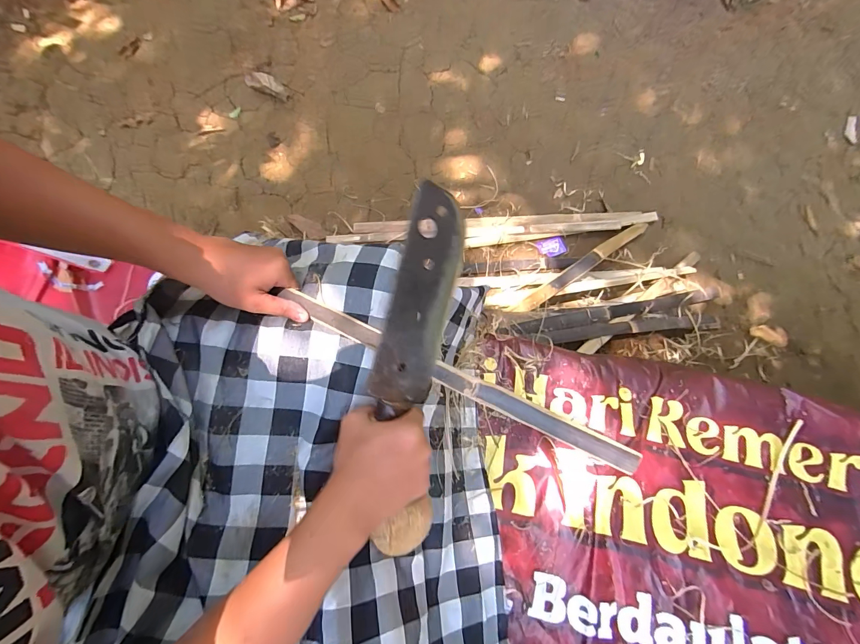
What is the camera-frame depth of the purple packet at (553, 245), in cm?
114.8
